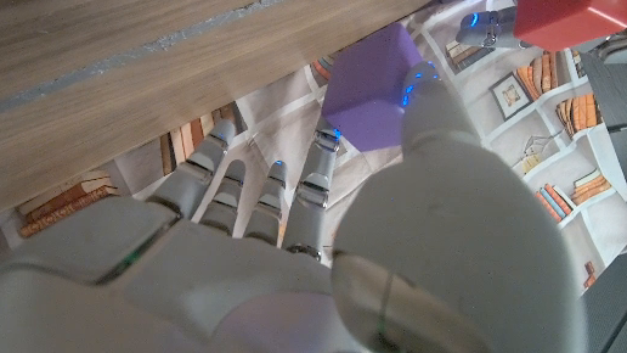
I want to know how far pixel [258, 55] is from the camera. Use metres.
0.412
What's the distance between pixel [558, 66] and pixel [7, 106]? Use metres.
1.122
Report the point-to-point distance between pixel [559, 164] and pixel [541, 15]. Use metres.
0.792
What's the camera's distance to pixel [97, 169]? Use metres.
0.443
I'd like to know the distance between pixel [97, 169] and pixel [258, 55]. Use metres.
0.331
